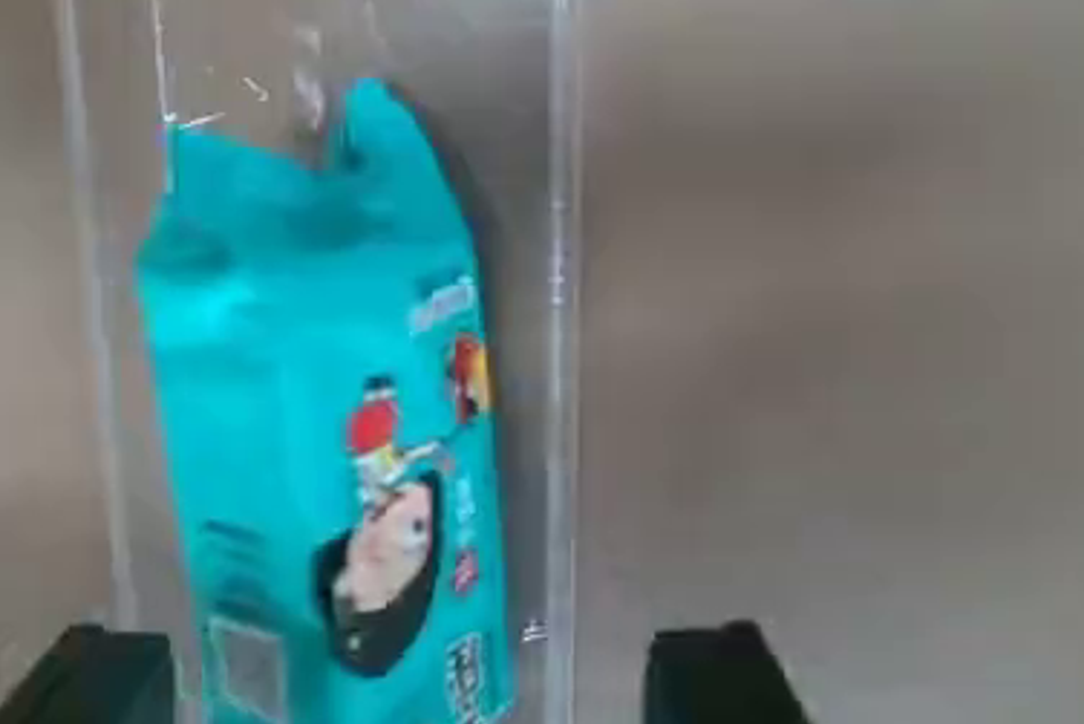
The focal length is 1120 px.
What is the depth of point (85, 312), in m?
0.209
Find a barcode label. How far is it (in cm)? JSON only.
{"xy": [252, 659], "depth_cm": 16.3}
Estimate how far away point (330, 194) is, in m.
0.166
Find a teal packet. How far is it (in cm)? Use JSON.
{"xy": [315, 321], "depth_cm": 15.2}
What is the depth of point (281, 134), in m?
0.195
